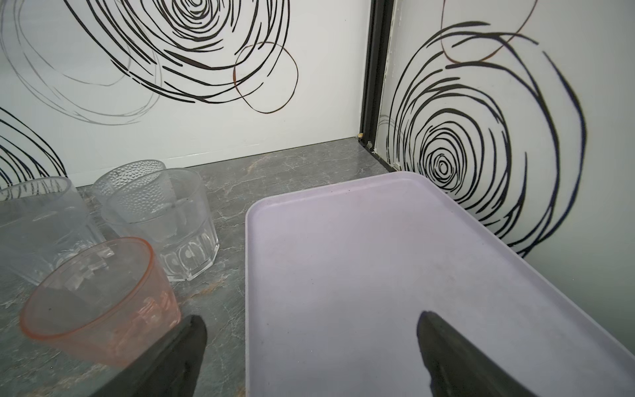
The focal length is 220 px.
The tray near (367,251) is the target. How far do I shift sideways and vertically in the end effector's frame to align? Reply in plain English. Aligning the claw with the tray near (367,251) in the end effector's frame takes 68 millimeters to the right and 81 millimeters down.
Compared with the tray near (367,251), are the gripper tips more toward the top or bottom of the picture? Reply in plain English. The gripper tips are nearer the bottom of the picture than the tray near (367,251).
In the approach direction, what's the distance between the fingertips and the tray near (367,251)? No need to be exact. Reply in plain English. The fingertips would draw level with the tray near (367,251) after a forward move of 141 millimeters.
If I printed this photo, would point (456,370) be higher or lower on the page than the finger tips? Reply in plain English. Point (456,370) is lower in the photo.
